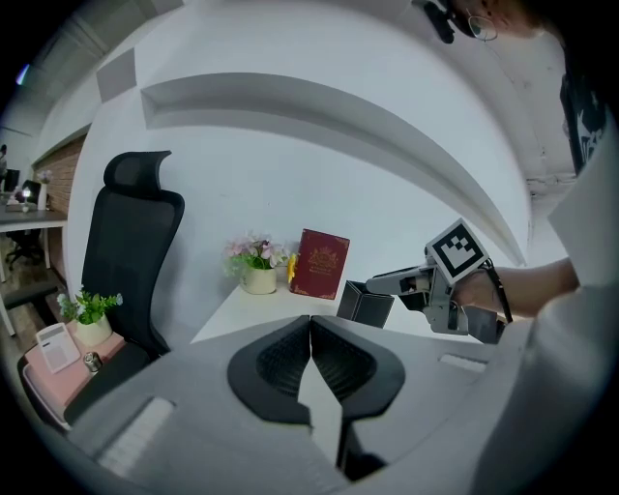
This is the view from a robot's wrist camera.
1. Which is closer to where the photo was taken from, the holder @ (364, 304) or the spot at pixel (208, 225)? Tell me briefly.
The holder @ (364, 304).
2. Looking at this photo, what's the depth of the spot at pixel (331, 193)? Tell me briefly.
It's 0.551 meters away.
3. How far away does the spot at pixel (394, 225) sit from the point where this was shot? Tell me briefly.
Approximately 0.611 meters.
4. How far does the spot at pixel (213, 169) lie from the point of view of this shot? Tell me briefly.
It's about 0.469 meters away.
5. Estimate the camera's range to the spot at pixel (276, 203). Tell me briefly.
About 0.523 meters from the camera.
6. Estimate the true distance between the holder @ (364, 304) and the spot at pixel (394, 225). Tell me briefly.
~0.482 meters
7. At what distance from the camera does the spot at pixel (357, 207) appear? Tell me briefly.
Maybe 0.574 meters.
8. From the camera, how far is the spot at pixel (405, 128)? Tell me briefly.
It's about 0.432 meters away.
